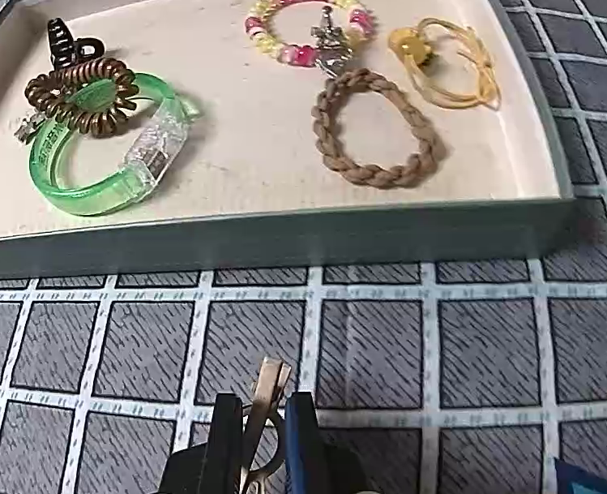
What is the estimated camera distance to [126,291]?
18.1 centimetres

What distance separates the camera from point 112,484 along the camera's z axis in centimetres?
14.3

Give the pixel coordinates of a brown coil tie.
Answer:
(81,96)

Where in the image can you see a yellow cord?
(450,66)

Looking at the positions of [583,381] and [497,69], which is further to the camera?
[497,69]

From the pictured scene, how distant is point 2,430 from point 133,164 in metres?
0.12

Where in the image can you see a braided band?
[378, 127]

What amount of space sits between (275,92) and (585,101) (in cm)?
14.8

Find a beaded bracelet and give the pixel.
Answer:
(304, 19)

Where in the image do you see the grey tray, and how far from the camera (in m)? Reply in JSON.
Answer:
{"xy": [224, 244], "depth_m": 0.161}

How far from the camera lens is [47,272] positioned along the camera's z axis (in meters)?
0.18

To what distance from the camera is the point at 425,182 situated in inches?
7.37

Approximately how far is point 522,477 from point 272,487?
0.08m

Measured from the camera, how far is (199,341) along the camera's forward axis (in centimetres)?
16.7

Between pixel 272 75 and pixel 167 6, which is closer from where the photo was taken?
pixel 272 75

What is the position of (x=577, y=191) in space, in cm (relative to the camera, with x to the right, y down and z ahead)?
(11.1, -2.4, 17.9)

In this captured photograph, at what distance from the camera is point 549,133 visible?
6.10 inches

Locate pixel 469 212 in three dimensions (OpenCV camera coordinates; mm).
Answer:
(49, -11, 142)

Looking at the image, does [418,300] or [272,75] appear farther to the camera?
[272,75]

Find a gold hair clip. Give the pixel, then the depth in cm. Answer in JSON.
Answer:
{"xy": [264, 419], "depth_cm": 12.6}

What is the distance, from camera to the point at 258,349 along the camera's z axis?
0.16 meters

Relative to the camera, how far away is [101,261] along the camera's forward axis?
174 millimetres
